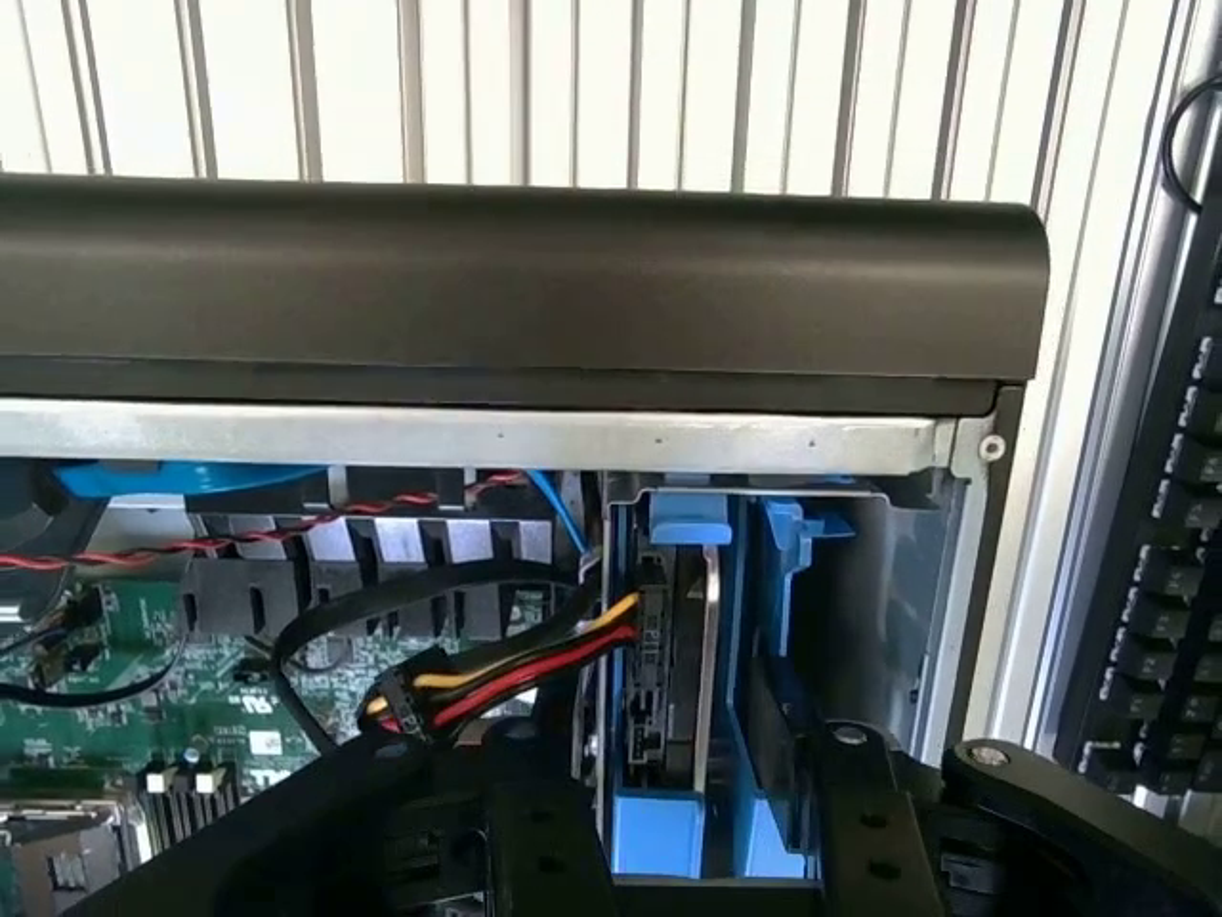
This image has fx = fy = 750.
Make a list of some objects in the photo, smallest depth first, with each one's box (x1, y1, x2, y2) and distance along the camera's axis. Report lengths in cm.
- black power cable: [271, 560, 573, 753], 18.7 cm
- black power cable: [1159, 73, 1222, 214], 28.8 cm
- black power cable: [0, 632, 187, 709], 29.7 cm
- green circuit board: [0, 581, 544, 799], 32.4 cm

